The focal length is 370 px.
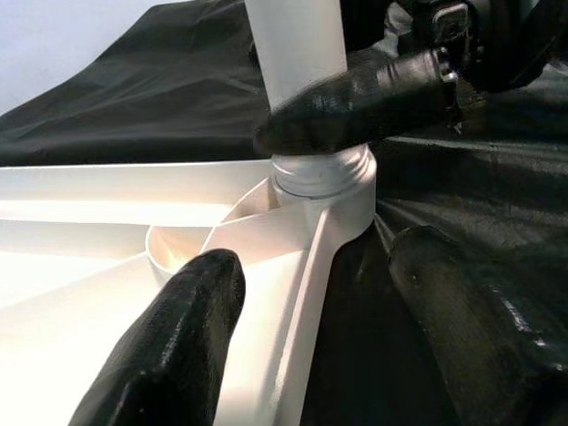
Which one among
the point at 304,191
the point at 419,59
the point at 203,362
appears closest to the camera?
the point at 203,362

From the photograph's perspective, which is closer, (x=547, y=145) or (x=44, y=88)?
(x=547, y=145)

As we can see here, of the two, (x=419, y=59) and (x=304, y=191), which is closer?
(x=419, y=59)

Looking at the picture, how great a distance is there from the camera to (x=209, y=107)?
0.333 meters

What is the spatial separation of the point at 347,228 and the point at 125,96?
0.341 meters

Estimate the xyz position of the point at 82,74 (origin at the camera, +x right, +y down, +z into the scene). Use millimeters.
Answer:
(-290, -200, 525)

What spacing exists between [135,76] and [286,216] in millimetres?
361

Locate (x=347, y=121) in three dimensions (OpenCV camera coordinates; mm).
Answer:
(24, -35, 142)

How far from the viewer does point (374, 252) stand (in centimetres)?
19.3

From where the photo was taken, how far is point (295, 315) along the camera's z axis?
0.441 feet

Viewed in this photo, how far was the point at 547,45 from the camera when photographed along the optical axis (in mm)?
128

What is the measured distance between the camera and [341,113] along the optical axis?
0.141 metres

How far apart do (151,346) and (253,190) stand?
152 millimetres

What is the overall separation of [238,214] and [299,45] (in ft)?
0.310

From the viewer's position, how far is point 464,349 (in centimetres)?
6.9

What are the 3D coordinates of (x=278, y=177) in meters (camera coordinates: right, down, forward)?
(-0.003, -0.019, 0.195)

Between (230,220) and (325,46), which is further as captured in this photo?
(230,220)

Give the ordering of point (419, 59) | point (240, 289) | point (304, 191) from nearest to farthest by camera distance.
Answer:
point (240, 289) < point (419, 59) < point (304, 191)

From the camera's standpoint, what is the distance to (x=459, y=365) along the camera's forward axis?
0.234 ft

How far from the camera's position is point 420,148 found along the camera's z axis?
0.239 metres

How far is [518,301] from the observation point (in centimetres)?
6.3

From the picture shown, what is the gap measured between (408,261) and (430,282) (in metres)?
0.012

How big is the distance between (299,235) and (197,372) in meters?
0.135
